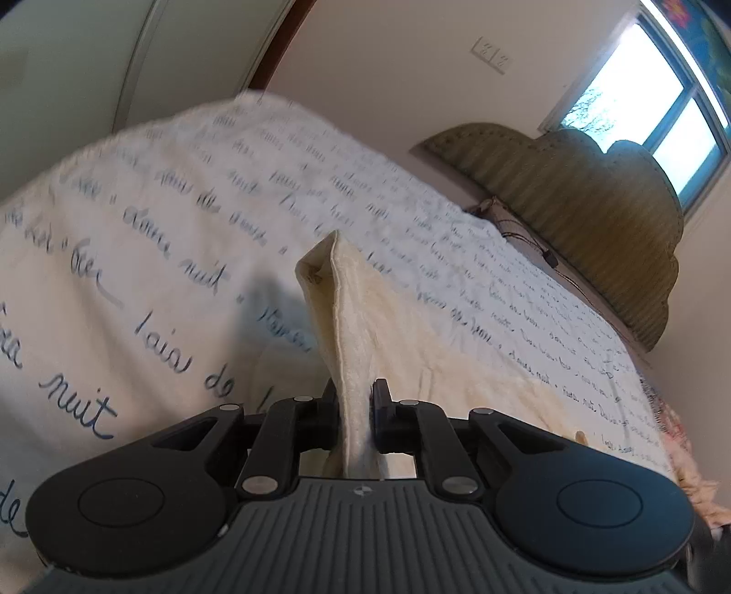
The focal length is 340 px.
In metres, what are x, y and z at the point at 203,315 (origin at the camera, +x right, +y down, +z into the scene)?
(-0.101, 0.006, 0.198)

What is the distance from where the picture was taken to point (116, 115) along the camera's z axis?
539 mm

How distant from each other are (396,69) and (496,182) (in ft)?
2.12

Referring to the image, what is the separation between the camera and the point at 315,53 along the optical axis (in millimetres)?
1128

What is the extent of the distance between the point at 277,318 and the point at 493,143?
4.500 ft

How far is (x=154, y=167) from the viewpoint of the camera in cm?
24.7

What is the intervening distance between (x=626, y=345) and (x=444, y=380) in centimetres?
159.9

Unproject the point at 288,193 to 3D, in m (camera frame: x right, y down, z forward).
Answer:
(-0.081, -0.120, 0.347)

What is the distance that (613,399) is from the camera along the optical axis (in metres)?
0.54

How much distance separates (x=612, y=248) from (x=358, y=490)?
1909mm

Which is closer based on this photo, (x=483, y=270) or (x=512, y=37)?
(x=483, y=270)

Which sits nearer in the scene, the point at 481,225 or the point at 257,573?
the point at 257,573

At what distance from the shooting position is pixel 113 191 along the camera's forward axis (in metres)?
0.20

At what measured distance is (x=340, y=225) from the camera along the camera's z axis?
368 millimetres

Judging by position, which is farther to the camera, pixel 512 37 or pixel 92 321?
pixel 512 37

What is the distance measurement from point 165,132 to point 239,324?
0.26 metres

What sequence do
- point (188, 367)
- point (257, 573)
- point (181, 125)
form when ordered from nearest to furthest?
point (257, 573)
point (188, 367)
point (181, 125)

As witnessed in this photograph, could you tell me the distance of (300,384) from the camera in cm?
21.1

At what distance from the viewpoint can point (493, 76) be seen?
1118mm

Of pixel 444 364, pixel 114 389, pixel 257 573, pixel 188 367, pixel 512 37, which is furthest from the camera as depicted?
pixel 512 37

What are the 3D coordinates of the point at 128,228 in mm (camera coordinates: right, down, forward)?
(-163, -54, 191)

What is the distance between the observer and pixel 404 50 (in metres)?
1.10

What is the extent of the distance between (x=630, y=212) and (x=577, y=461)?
73.05 inches
